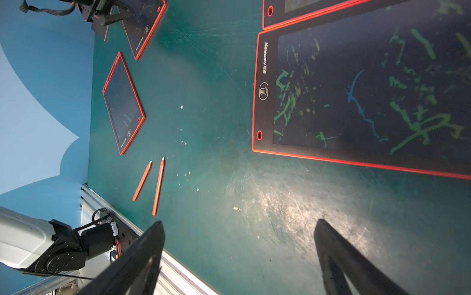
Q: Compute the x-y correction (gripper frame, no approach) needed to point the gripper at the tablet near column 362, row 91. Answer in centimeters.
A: 11.5 centimeters to the right, 5.5 centimeters up
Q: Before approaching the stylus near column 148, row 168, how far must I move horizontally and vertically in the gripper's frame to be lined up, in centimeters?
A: 19.7 centimeters to the left, 12.5 centimeters down
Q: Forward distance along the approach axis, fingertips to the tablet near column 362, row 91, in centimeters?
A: 9.8 centimeters
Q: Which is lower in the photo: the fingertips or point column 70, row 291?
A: point column 70, row 291
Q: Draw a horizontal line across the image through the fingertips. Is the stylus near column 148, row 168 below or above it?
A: above
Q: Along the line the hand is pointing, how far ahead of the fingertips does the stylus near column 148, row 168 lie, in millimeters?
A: 231 millimeters
